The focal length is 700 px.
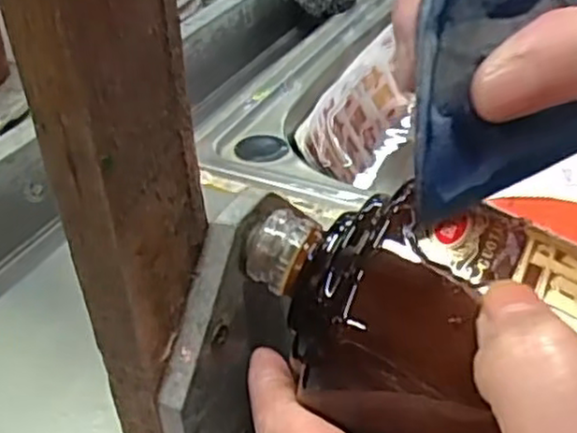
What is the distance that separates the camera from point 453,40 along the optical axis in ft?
0.54

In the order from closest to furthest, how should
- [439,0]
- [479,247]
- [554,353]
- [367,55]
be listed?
[554,353] < [439,0] < [479,247] < [367,55]

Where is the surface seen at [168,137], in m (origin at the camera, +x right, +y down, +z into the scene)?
(-0.032, -0.021, 0.184)

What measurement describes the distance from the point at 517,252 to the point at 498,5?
6.2 cm

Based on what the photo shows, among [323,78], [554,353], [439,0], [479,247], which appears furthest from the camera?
[323,78]

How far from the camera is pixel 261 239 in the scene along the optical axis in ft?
0.71

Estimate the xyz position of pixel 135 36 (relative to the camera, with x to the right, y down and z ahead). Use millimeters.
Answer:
(-37, -43, 163)

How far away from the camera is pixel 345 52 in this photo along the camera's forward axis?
0.64m

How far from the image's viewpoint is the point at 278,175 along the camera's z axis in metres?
0.46

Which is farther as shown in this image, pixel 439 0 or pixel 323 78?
pixel 323 78

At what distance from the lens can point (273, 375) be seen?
0.22 metres

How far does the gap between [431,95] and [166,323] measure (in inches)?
3.93

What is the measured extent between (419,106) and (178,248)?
80 mm

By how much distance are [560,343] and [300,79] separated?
46.9cm

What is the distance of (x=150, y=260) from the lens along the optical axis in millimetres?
191

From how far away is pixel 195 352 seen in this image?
209 mm

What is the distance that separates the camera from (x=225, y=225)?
0.21 m

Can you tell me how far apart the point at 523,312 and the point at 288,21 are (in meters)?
0.61

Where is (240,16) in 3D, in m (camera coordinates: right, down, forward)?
(-0.044, -0.184, 0.629)

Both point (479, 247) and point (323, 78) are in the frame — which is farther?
point (323, 78)

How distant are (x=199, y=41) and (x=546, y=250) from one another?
454 millimetres

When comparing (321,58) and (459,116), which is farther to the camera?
(321,58)

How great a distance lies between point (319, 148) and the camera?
1.826ft
